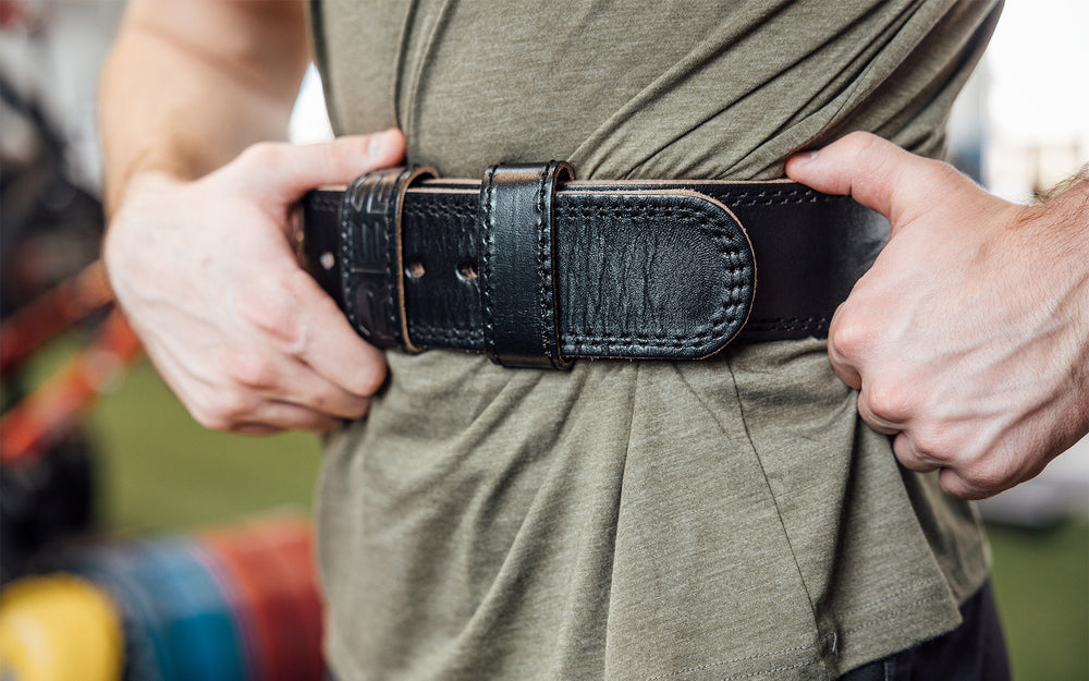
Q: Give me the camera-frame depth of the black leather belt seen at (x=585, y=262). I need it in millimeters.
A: 548
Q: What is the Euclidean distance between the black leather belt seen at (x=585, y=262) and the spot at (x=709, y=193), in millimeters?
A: 69
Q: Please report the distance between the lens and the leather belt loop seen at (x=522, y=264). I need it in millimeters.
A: 549
